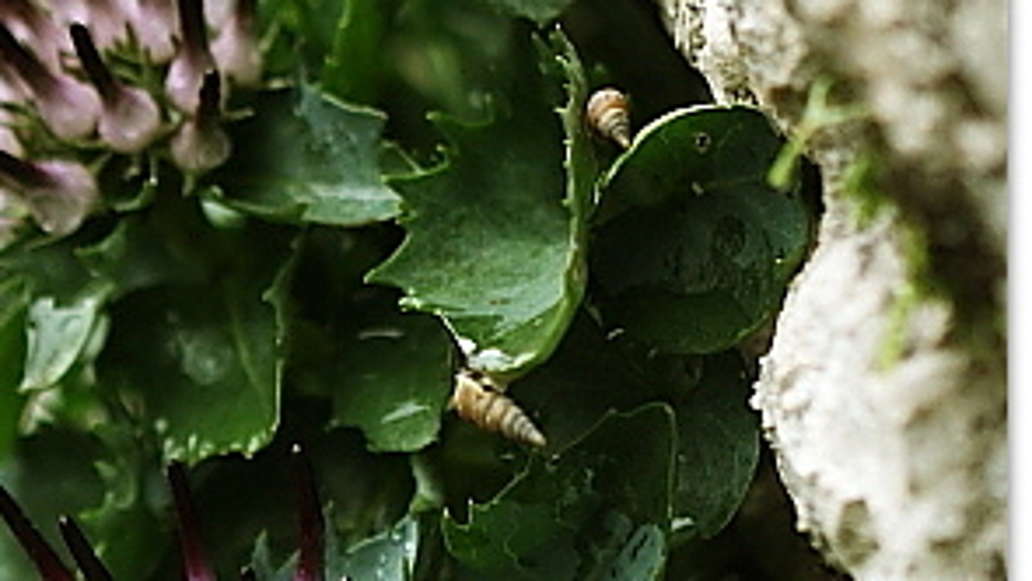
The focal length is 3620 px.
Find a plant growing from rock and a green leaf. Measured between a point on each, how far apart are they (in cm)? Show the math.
Plant growing from rock: pixel (309, 512), depth ≈ 27.7 cm
Green leaf: pixel (502, 222), depth ≈ 29.0 cm
Offset in the image plane ≈ 2.8 cm
Depth offset = 29.0 - 27.7 = 1.3 cm
Total distance = √(offset in the image plane² + depth offset²) = √(2.8² + 1.3²) = 3.1 cm
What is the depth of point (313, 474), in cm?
29.9
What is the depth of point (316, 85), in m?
0.304
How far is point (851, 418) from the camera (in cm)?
25.8
